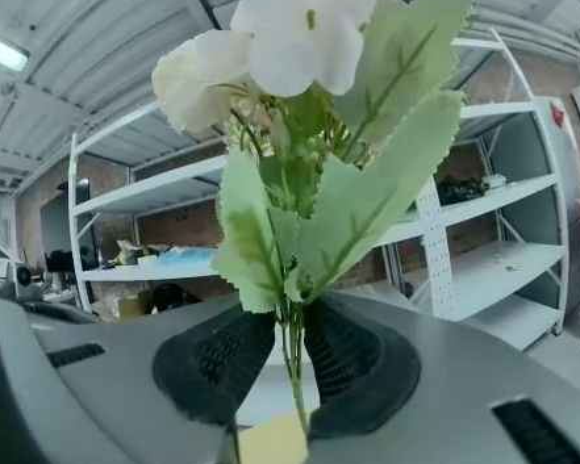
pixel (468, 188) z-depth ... 0.8 m
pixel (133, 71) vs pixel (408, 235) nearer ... pixel (408, 235)
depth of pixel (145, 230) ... 1.6 m
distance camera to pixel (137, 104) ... 1.4 m
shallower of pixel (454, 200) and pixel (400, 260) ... pixel (454, 200)
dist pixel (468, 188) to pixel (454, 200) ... 0.1 m
